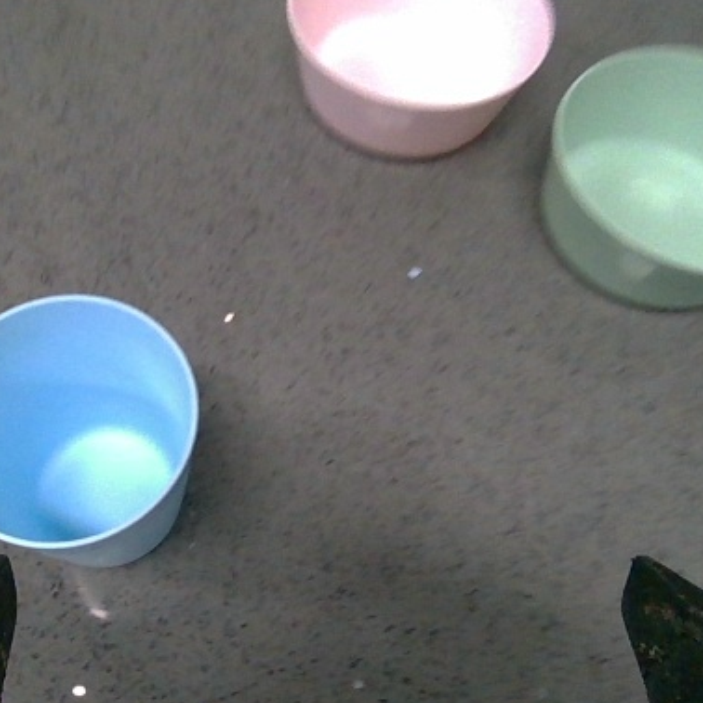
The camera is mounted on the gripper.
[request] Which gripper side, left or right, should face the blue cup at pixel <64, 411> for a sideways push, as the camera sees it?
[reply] left
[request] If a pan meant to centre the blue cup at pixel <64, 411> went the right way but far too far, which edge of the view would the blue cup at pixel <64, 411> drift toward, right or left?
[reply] right
